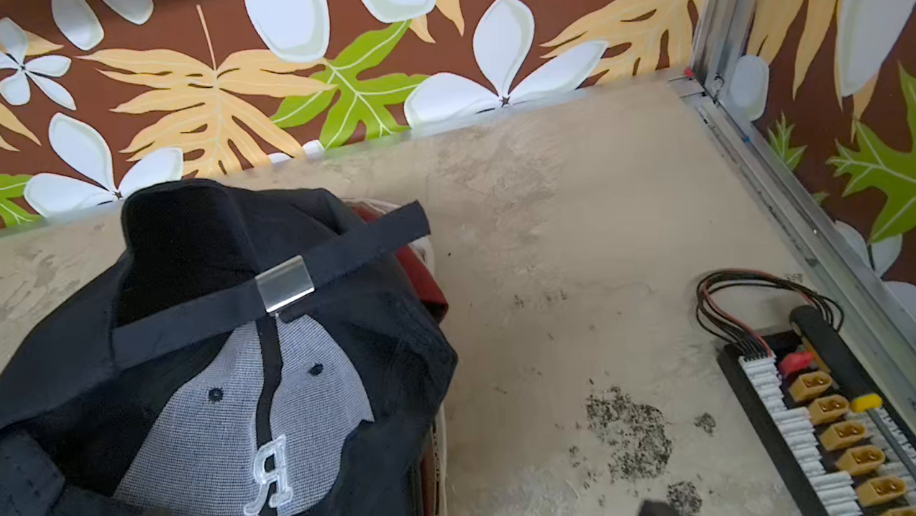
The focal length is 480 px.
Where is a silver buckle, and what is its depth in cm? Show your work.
Location: (283, 283)
Opposite edges: (261, 296), (308, 272)
Span in the image = sqrt((308 - 261)**2 + (296 - 272)**2) = 53 px
True span ~ 2.0 cm
Depth = focal length * true span / span in the image = 480 * 2.0 / 53 = 18.1 cm
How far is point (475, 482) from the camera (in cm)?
31.7
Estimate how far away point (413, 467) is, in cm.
20.5
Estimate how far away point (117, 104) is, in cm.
54.1
